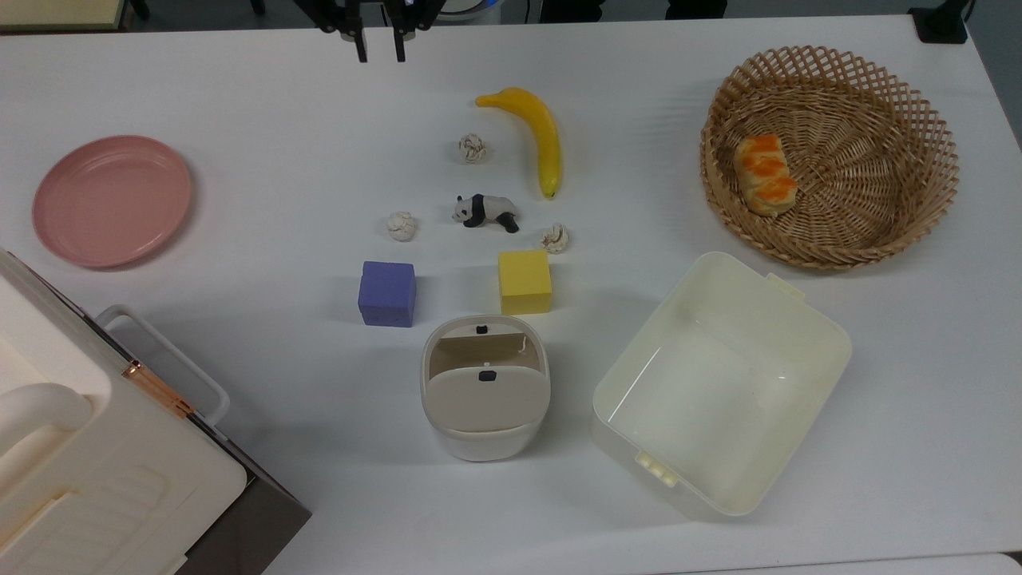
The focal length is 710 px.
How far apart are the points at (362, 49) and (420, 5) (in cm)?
6.8
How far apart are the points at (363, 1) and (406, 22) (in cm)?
4.1
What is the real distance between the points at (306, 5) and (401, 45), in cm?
9.0
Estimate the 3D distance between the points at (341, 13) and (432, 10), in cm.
8.1
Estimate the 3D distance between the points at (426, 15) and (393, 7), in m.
0.031
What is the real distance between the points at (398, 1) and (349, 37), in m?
0.069
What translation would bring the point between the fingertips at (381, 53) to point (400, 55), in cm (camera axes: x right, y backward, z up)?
2.0, 1.1, -0.6
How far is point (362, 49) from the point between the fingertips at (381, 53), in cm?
2.6
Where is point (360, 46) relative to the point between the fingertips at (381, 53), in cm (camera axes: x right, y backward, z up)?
-1.4, 2.4, -0.2
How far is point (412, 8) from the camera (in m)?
0.620
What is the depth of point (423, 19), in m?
0.610
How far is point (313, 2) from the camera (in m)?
0.584
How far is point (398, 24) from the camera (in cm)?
61.3
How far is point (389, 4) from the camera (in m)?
0.584
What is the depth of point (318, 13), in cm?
59.5
